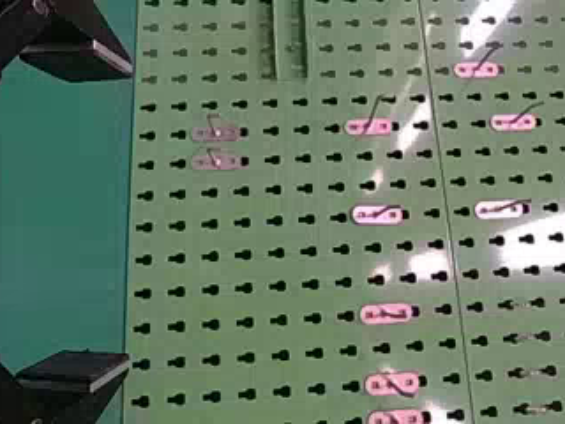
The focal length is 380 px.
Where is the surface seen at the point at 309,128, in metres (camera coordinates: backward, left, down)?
(-0.618, -0.045, -0.136)

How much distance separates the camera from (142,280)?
0.57m

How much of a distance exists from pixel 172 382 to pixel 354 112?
492mm

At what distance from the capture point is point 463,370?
1.766 feet

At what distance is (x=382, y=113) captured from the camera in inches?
24.49

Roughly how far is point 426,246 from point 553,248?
208mm

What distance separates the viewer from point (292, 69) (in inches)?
25.45

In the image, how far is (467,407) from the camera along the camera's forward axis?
0.53m

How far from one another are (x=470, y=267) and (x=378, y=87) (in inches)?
12.96

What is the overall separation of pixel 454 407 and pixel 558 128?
48.7 cm

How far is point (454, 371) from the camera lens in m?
0.54

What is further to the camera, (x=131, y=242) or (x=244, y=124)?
(x=244, y=124)

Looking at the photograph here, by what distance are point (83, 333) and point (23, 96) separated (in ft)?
1.26

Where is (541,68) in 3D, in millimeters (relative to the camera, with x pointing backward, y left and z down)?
(-639, -458, -255)

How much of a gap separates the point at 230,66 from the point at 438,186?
396 mm

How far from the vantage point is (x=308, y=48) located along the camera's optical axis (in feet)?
2.08

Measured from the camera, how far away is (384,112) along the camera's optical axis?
0.62m

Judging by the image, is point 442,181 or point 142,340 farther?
point 442,181

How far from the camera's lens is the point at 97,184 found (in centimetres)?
60.5

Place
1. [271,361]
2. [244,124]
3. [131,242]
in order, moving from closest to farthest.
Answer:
[271,361], [131,242], [244,124]

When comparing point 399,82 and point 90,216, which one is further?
point 399,82

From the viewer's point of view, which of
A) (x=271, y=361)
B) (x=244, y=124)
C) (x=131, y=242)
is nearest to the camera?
(x=271, y=361)

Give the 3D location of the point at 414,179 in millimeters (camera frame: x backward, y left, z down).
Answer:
(-595, -210, -52)
